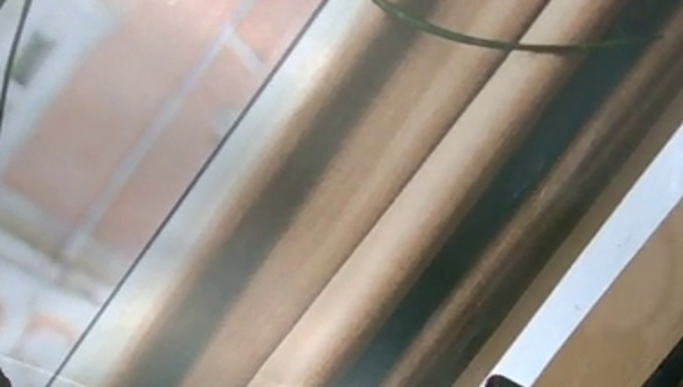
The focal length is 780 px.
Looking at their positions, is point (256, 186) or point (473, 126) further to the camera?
point (473, 126)

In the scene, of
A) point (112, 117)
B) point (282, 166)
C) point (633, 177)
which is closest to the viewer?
point (112, 117)

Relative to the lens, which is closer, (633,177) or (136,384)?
(136,384)

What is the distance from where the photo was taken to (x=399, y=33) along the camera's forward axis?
0.664ft

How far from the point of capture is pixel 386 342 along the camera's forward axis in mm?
223

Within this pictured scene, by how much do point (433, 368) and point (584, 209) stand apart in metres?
0.065

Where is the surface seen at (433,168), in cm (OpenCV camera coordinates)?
(2.4, -0.6, 21.6)

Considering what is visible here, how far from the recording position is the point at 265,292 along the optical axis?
0.203 meters

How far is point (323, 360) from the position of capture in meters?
0.216

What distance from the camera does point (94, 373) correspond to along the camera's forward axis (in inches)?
7.37

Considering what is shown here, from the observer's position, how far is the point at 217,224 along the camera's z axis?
0.193 meters

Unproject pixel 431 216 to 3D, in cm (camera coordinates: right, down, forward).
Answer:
(2.4, 0.7, 21.9)

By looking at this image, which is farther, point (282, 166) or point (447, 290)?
point (447, 290)

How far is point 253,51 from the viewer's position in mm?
187

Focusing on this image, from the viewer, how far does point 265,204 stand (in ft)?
0.647

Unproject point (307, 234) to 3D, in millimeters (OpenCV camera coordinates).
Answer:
(-9, 11, 204)

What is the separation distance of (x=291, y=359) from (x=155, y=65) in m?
0.086

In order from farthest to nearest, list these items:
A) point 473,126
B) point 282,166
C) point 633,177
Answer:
point 633,177 > point 473,126 > point 282,166

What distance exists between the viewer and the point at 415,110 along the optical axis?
21.0 centimetres

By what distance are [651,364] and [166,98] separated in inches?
7.57

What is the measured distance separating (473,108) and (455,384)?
0.083 m

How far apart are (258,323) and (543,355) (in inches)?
3.89
